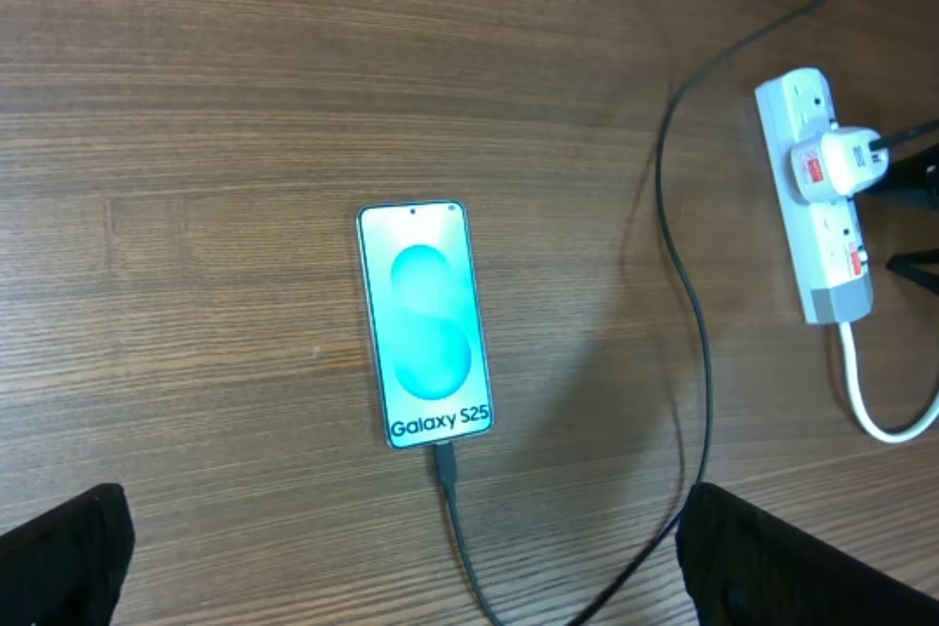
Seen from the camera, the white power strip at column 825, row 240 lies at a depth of 44.5 cm.
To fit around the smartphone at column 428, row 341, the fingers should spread 6.9 cm.
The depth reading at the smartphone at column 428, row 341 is 34.5 cm.
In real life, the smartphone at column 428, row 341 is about 14.6 cm long.
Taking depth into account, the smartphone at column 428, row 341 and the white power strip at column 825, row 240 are 34.4 cm apart.
